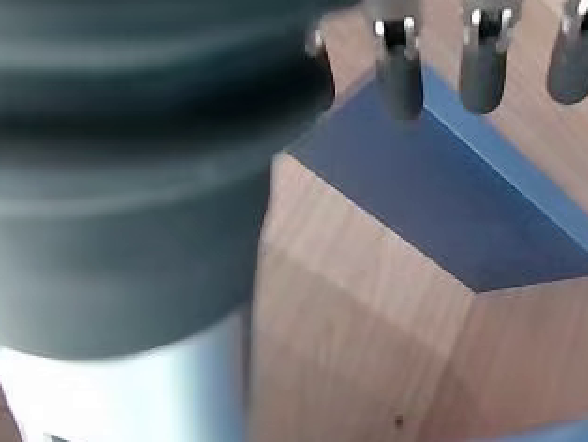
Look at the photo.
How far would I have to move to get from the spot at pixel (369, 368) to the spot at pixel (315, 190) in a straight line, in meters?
0.189 meters
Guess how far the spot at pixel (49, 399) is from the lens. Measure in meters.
0.088 meters
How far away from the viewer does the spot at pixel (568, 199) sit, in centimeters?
48.6 centimeters
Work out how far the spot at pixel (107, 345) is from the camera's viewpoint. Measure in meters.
0.081 meters
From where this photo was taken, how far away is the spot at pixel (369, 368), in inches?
23.1 inches
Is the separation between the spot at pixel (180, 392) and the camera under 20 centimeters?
Yes
